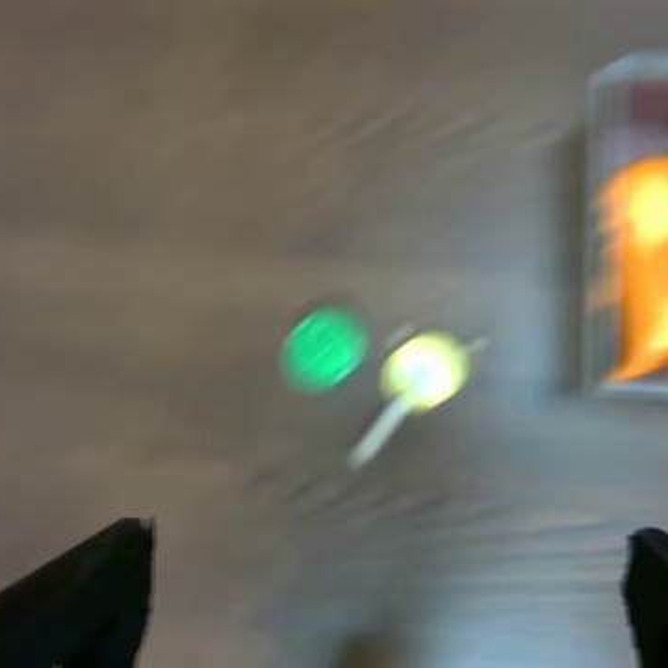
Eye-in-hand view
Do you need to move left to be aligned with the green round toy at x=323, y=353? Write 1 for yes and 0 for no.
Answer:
1
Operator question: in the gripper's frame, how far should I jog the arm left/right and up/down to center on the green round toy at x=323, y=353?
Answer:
5.0 cm left / 12.8 cm down.
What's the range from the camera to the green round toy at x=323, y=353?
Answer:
42.9 cm.
